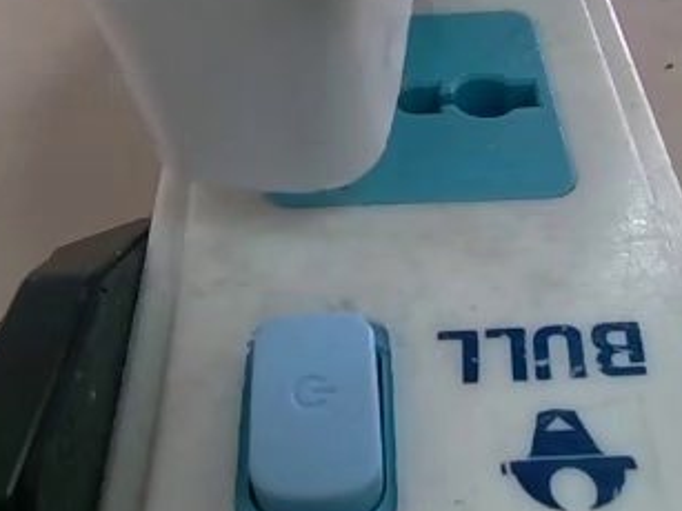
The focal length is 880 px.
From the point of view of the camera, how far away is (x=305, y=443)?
73 mm

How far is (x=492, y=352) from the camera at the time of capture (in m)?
0.082

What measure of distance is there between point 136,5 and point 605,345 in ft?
0.166

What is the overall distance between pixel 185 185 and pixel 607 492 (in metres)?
0.054

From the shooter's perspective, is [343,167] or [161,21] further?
[343,167]

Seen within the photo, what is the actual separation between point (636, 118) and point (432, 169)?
0.025m

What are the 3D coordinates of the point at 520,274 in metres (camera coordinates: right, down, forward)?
(0.018, 0.002, 0.087)

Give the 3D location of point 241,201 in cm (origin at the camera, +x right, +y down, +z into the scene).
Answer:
(-1.1, -0.6, 9.5)

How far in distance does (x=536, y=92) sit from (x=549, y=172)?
1.2cm

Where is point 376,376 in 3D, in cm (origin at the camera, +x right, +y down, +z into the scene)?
(0.3, 1.0, 7.7)

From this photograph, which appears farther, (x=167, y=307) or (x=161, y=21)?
(x=167, y=307)

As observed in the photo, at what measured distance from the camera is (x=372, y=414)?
0.074 m

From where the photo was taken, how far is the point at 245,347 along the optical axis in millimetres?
83

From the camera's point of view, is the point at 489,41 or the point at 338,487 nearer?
the point at 338,487

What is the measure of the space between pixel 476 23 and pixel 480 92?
0.011 metres

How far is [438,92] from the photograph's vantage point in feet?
0.334

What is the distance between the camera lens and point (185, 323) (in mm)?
85

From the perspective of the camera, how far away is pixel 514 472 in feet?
0.245

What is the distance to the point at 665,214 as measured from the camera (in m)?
0.090

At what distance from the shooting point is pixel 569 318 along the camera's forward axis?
83mm

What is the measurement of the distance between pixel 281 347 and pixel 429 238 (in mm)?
21
